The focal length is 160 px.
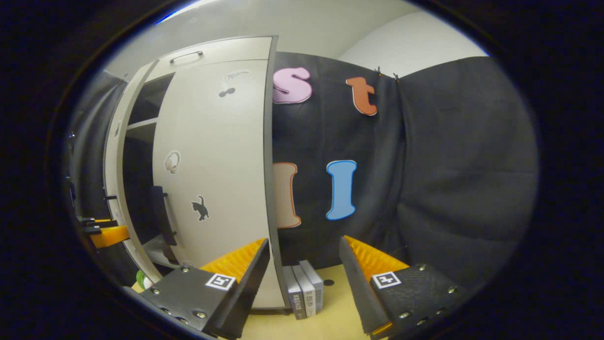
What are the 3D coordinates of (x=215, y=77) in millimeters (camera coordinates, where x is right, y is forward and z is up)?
(-198, 263, 242)

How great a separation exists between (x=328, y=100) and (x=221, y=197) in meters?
0.65

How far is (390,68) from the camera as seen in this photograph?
927 millimetres

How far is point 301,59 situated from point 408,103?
0.72 m

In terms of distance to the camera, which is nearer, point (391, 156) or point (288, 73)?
point (288, 73)

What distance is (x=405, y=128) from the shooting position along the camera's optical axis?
79.8 centimetres

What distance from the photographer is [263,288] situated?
0.922ft

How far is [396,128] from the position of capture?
76.5cm

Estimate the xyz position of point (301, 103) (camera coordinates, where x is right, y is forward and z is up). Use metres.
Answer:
(-0.005, 0.637, 0.331)

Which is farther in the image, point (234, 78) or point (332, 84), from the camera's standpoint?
point (332, 84)

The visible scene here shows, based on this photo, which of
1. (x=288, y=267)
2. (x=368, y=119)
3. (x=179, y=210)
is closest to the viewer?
(x=179, y=210)

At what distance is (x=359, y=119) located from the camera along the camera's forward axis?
0.71m

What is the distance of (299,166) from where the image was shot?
2.093 ft

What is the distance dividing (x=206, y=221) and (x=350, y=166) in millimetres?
623

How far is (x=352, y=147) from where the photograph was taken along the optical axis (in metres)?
0.70

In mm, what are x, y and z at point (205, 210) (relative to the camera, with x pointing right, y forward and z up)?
(-184, 252, -87)

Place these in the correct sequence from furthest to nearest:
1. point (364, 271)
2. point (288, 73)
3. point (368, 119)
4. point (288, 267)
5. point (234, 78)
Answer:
point (368, 119) → point (288, 73) → point (288, 267) → point (234, 78) → point (364, 271)

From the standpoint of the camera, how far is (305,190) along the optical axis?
646 mm

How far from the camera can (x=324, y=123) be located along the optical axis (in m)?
0.66

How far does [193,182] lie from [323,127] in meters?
0.56

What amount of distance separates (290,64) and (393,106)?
2.147 feet

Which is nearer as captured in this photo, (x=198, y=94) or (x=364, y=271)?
(x=364, y=271)

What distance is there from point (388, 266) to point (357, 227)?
2.414 ft
